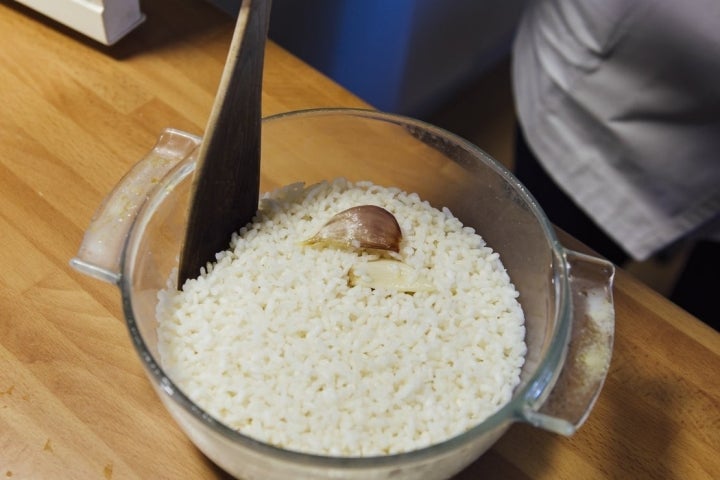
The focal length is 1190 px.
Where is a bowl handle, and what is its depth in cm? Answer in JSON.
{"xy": [582, 346], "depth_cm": 50.1}
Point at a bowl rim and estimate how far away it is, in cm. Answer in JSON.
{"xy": [418, 455], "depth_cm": 44.7}
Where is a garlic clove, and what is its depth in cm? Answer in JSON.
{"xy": [360, 230], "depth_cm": 55.5}
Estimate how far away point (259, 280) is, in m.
0.539
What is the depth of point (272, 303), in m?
0.527
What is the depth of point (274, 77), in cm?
69.6
